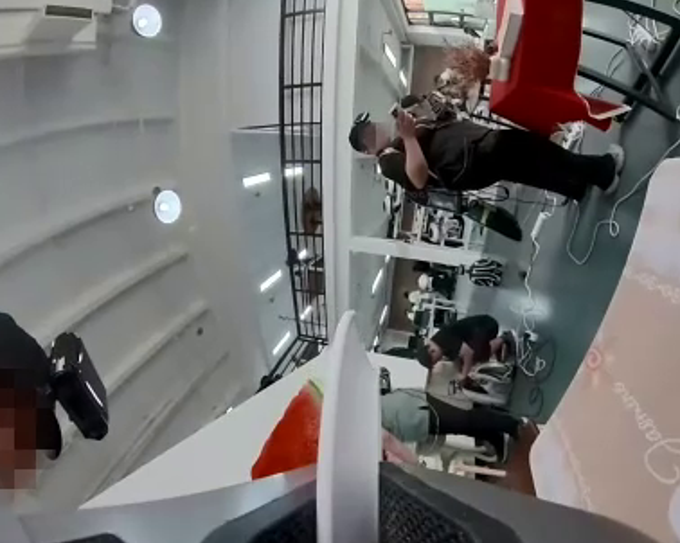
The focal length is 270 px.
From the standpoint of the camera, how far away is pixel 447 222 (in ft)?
14.450

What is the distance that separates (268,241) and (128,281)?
3949mm

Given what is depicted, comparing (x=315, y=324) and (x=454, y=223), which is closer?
(x=454, y=223)

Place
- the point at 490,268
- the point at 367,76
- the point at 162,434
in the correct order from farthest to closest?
1. the point at 162,434
2. the point at 367,76
3. the point at 490,268

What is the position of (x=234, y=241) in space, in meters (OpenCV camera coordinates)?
(-2.419, -0.722, 6.242)

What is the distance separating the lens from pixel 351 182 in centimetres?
466.9

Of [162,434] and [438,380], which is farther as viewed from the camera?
[162,434]

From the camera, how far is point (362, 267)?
662.0 cm

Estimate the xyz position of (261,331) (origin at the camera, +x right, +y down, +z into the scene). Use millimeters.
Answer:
(-2191, 1616, 7318)

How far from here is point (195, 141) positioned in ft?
17.692

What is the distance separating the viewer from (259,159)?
695.4 cm

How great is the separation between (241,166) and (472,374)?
255.61 inches

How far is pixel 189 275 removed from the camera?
630.6 cm

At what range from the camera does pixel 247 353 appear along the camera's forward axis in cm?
753.8

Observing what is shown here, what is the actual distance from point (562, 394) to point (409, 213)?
428.0 cm

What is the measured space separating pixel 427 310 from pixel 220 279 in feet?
19.959

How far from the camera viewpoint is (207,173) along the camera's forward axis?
5.672 metres
